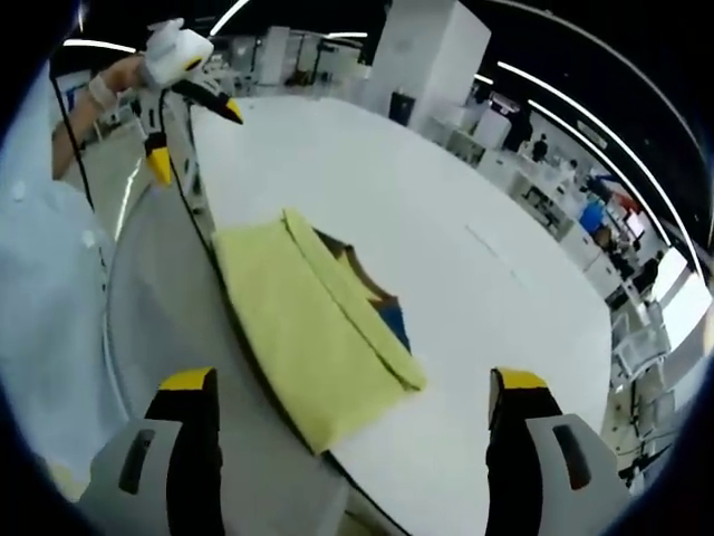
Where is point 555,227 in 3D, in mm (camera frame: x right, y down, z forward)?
(3029, -619, 2549)

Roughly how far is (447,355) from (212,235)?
43.5cm

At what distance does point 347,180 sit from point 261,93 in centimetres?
545.9

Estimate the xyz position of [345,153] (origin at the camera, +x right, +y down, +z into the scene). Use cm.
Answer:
(-2.6, -39.0, 73.7)

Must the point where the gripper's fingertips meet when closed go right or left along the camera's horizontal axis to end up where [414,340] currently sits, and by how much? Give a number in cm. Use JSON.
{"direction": "right", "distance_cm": 7.9}

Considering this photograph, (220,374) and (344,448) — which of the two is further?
(220,374)

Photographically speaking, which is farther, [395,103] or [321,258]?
[395,103]

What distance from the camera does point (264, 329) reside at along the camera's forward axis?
0.921ft

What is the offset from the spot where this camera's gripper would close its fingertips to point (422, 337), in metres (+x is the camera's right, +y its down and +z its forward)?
(0.093, 0.049, 0.208)

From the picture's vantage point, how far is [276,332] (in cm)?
28.3

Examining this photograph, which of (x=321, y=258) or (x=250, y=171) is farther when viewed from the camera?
(x=250, y=171)

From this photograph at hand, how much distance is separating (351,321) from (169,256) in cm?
32.8

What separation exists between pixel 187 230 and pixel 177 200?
125mm

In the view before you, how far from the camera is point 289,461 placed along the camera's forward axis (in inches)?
7.38

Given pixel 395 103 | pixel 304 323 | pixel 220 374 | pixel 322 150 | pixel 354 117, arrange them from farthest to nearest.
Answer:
pixel 395 103
pixel 354 117
pixel 322 150
pixel 304 323
pixel 220 374

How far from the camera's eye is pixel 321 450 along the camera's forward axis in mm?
199

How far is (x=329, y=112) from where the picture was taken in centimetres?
118.4

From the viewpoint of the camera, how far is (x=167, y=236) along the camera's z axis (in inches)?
13.46

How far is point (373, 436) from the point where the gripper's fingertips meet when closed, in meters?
0.17

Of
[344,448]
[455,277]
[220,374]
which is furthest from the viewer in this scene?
[455,277]

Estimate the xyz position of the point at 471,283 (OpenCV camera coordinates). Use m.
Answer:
(0.245, 0.030, 0.447)

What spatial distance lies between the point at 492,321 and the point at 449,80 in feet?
10.31

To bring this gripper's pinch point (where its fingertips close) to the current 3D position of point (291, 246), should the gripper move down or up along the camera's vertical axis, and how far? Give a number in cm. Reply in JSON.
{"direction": "up", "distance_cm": 9.3}

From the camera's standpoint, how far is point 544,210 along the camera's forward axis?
300.3 centimetres

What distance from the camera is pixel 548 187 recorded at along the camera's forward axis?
5.284 ft

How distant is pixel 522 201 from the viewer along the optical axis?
10.726 feet

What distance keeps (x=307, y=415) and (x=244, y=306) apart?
0.535ft
